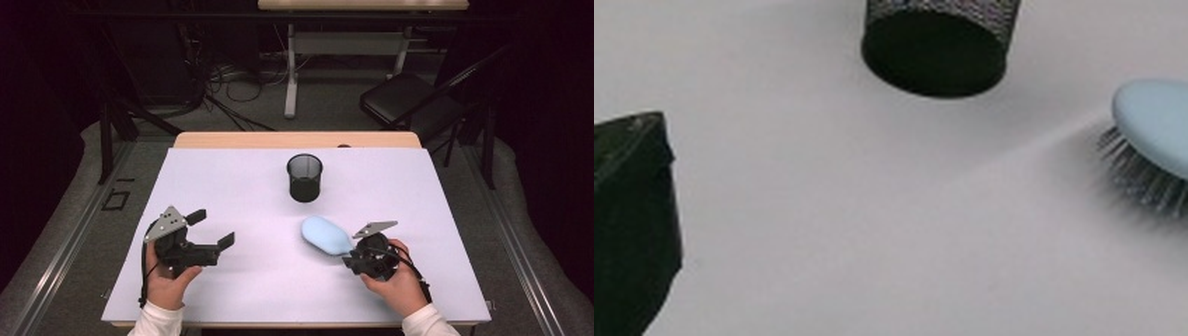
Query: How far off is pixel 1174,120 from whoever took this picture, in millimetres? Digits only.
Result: 286
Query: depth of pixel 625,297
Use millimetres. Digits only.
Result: 80
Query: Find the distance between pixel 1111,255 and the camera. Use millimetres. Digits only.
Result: 273
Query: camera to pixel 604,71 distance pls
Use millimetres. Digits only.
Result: 334
